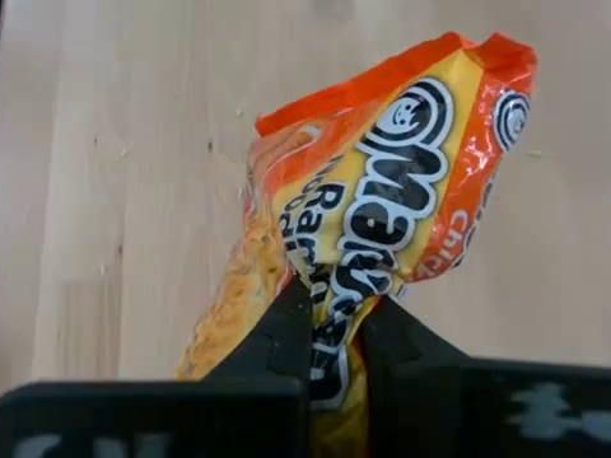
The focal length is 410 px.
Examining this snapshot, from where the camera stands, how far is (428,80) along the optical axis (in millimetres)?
96

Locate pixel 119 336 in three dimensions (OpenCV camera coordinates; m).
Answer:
(-0.091, 0.052, 0.196)

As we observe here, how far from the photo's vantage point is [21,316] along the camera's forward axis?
0.657 ft

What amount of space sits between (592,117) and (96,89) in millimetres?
269

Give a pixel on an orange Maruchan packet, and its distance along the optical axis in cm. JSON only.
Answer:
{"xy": [379, 242], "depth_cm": 8.8}

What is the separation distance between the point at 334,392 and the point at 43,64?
0.27m

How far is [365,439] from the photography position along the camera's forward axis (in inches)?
2.82

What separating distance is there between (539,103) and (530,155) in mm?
30

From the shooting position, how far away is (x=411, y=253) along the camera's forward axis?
0.09 meters

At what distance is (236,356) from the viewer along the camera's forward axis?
65mm

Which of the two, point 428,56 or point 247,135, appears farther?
point 247,135

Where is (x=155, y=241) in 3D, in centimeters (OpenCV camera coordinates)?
(-7.7, 0.6, 20.9)

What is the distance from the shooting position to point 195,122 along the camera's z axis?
0.741 ft

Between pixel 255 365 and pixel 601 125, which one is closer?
pixel 255 365

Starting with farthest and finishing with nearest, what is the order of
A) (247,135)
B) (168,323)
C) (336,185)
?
1. (247,135)
2. (168,323)
3. (336,185)

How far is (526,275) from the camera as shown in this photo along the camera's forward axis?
0.20 metres

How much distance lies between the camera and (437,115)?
93mm

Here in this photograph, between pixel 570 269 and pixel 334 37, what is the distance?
17.0 cm
